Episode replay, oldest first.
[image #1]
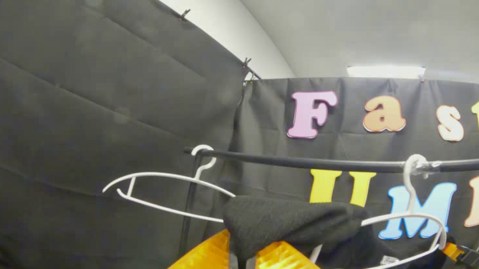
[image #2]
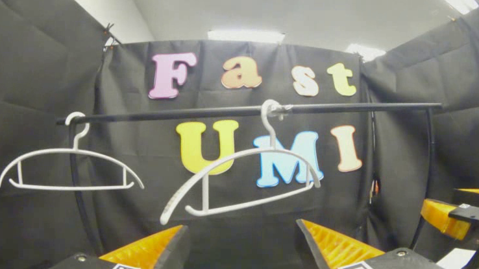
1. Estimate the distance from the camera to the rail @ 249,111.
0.4 m
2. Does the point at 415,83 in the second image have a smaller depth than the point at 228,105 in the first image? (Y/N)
Y
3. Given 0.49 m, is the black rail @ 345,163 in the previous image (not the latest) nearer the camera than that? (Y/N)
Y
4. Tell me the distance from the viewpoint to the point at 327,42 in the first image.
2.5 m
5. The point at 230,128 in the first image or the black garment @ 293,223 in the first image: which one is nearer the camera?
the black garment @ 293,223 in the first image
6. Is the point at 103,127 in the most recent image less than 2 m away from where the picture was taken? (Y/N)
Y
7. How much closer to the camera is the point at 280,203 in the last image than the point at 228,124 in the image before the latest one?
0.3 m
